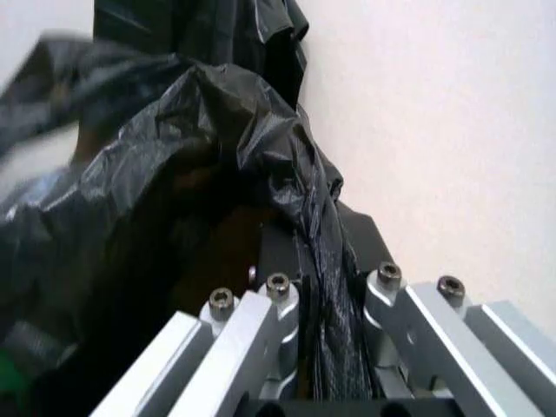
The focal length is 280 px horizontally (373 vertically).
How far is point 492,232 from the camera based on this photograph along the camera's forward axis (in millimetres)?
339

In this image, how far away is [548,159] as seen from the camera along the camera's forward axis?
31.2 cm

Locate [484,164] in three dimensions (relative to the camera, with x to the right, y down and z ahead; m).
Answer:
(0.252, -0.041, 0.332)

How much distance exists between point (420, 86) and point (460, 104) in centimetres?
4.8

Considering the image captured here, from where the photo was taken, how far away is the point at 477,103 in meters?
0.326

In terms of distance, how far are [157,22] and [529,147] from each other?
1.517 feet

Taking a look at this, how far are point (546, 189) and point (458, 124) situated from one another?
0.359ft

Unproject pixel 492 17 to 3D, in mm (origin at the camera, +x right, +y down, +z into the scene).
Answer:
(245, -161, 311)

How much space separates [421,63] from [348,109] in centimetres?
9.4

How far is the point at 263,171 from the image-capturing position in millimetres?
112

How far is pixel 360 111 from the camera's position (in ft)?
1.209

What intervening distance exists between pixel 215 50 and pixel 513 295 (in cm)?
44.2

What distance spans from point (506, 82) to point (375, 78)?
0.142m

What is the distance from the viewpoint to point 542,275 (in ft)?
1.079

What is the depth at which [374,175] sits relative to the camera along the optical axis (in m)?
0.374

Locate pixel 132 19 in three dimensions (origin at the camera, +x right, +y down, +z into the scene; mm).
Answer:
(-180, -182, 355)

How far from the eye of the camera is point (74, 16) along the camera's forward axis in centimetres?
48.8

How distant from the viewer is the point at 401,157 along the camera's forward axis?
360 millimetres
